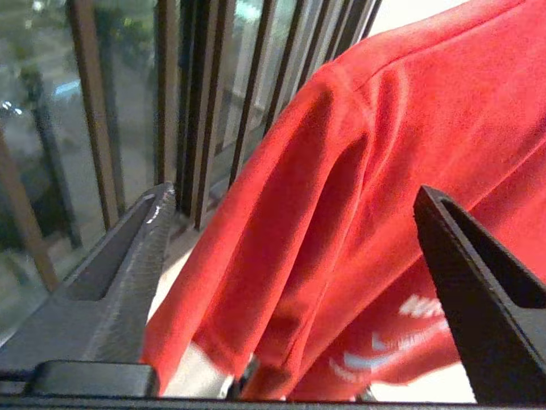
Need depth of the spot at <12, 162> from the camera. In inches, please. around 18.1 inches
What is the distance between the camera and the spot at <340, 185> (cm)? around 15.7 centimetres
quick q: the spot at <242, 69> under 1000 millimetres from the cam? yes
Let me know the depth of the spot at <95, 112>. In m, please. around 0.514 metres
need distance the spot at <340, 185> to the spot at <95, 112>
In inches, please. around 18.5 inches
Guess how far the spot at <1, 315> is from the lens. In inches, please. around 24.1 inches
